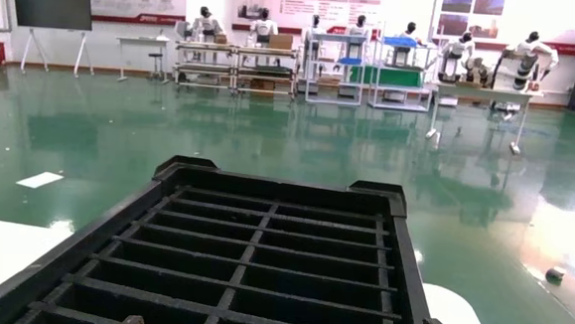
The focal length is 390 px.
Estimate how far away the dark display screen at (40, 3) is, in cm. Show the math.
Physical span ≈ 124.4 cm
Opposite edges: (14, 2), (90, 6)
Apparent span = sqrt((90 - 14)^2 + (6 - 2)^2) = 76 px
Distance = focal length * physical span / apparent span = 390 * 124.4 / 76 = 638.4 cm
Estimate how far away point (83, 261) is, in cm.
39.8
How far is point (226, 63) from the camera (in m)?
6.04
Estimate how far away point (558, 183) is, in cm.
345.0
